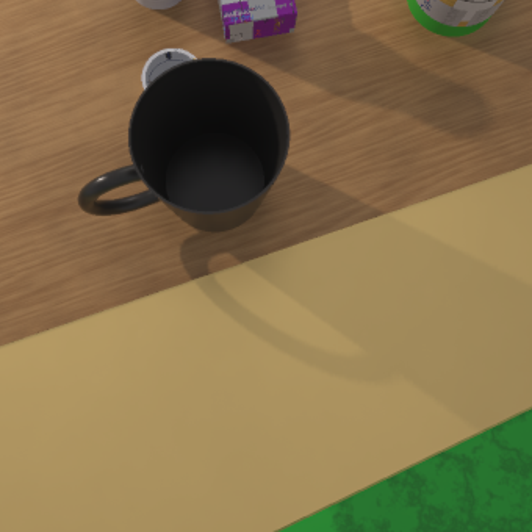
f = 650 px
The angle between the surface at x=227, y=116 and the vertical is 5°.
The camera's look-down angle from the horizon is 83°.
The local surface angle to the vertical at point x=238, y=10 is 90°.
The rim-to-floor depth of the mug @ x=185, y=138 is 9.8 cm.
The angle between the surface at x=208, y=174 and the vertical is 90°.
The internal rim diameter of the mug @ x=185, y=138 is 8.1 cm.
